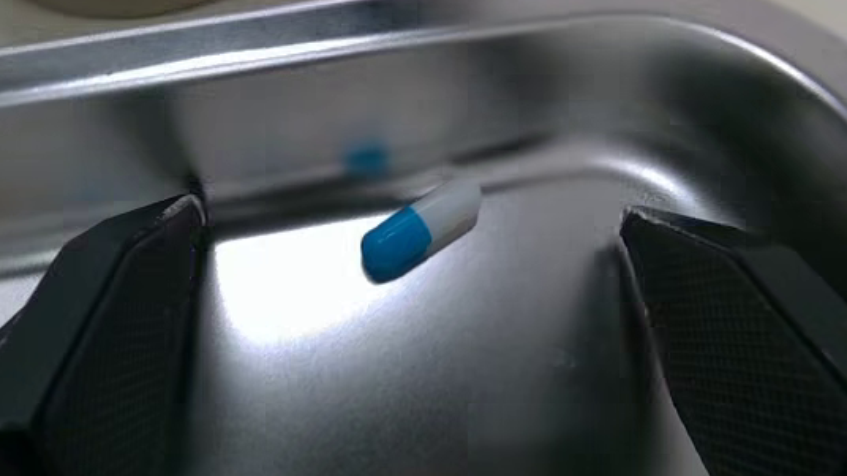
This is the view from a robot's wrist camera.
(1) Measured from the camera, what are the coordinates of the blue-white capsule along x right, y down, z forward? Please use mm.
Solution: (9, 8, 101)
